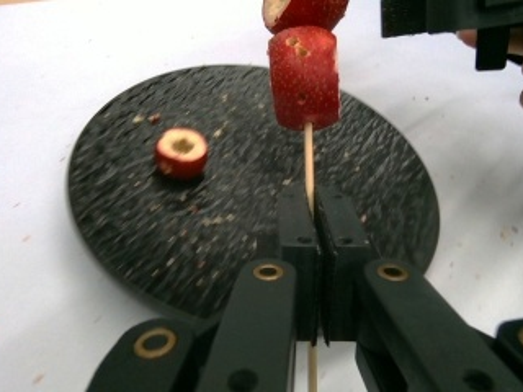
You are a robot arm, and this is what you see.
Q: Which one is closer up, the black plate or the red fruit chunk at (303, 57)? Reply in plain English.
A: The red fruit chunk, by the look of it.
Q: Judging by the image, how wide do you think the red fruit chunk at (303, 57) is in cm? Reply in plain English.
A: 1.9 cm or so.
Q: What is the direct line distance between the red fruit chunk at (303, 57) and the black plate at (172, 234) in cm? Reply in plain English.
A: Best guess: 11.3 cm.
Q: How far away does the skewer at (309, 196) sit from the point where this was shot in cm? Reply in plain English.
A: 10.5 cm.
